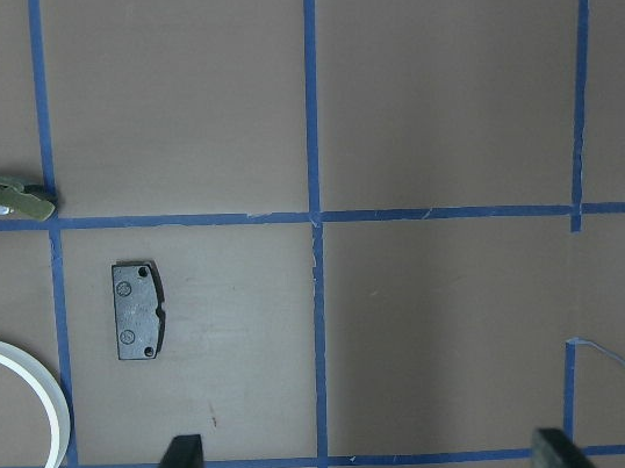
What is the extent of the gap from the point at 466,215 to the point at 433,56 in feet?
0.480

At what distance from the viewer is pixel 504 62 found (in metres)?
0.483

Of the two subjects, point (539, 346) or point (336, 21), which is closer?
point (336, 21)

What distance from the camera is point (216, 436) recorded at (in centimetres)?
51.7

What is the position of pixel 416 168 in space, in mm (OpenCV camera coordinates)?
(95, -60, 492)

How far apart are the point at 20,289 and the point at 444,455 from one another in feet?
1.424

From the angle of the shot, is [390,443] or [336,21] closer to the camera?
[336,21]

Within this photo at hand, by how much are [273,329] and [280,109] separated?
0.666 feet

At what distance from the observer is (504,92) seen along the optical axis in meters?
0.486

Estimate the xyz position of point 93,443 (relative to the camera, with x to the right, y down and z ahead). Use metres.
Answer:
(-0.211, 0.202, 0.517)

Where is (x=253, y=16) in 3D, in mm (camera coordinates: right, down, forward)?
(-51, -191, 478)

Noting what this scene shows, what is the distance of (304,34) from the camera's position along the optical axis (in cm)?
48.0

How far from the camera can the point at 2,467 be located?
51.8 centimetres

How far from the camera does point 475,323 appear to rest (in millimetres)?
507

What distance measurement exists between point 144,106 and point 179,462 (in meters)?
0.414

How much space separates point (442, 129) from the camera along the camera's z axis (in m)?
0.489

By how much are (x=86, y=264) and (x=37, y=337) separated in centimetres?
8.5

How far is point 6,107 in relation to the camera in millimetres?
486

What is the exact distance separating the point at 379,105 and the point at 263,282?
19.4cm

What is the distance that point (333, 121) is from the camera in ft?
1.601

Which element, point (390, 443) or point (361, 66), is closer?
point (361, 66)
